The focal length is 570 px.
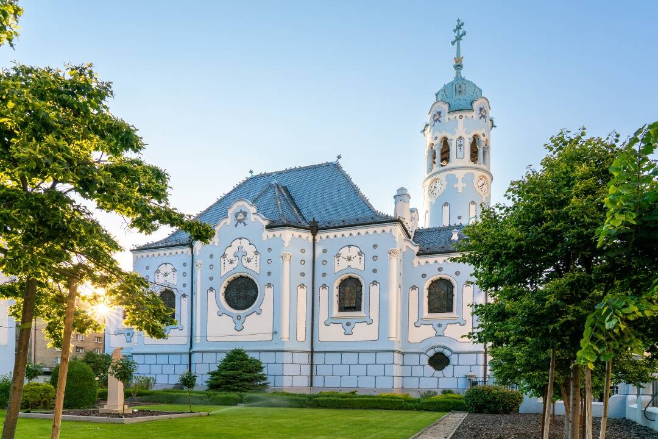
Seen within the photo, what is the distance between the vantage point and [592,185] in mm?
9156

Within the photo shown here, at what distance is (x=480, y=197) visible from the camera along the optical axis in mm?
45500

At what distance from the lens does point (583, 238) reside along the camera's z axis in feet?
28.8

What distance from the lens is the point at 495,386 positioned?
2859cm

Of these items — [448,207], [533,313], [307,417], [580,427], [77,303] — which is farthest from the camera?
[448,207]

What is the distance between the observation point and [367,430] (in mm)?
18344

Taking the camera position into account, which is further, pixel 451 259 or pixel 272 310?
pixel 272 310

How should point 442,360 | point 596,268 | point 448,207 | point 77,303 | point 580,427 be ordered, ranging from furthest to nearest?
point 448,207 → point 442,360 → point 580,427 → point 77,303 → point 596,268

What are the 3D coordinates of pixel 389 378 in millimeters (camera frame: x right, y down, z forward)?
(3633, 9548, 33906)

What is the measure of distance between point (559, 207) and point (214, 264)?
102 feet

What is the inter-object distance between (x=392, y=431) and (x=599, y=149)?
11.7m

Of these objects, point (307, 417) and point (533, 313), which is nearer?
point (533, 313)

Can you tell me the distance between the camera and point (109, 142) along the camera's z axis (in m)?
11.2

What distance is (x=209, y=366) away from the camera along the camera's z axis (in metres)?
36.9

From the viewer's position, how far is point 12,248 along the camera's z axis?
387 inches

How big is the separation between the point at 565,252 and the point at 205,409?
21.6 m

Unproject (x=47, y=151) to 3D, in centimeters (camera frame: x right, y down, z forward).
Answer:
(-452, -109, 910)

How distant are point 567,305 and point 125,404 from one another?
75.0 ft

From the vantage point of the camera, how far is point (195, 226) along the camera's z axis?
41.0ft

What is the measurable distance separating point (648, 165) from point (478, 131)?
139ft

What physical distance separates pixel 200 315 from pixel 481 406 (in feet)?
64.3

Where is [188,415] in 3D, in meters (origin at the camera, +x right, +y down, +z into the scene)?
(-5.60, 7.81, 22.56)

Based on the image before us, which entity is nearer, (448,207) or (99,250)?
(99,250)
